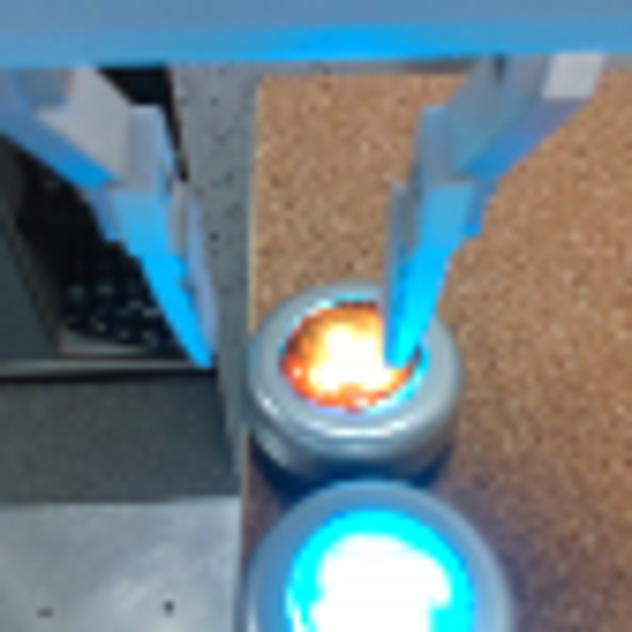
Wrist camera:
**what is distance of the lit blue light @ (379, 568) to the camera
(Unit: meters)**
0.194

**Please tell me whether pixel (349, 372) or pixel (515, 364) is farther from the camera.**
pixel (515, 364)

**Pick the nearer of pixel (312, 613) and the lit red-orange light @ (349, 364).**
pixel (312, 613)

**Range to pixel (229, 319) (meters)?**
1.276

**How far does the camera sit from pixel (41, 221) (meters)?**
1.621

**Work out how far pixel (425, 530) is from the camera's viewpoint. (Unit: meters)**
0.200

